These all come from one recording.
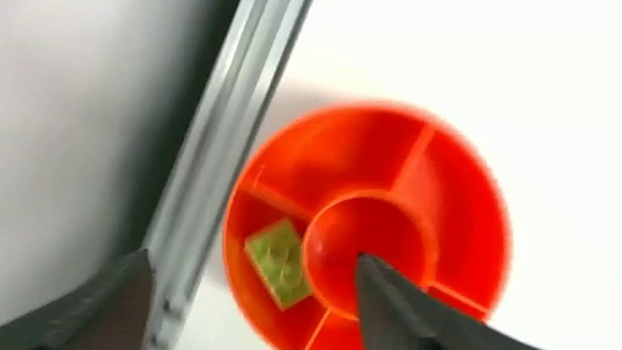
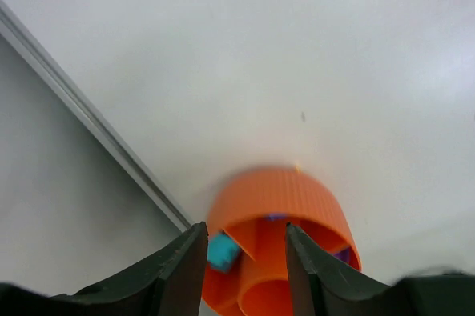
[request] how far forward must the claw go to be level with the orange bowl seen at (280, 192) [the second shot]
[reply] approx. 8.1 centimetres
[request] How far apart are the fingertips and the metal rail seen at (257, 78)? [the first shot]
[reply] approx. 26.7 centimetres
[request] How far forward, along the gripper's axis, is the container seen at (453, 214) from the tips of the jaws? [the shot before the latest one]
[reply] approx. 10.6 centimetres
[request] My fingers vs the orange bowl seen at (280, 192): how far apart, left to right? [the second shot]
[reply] right 2.5 centimetres
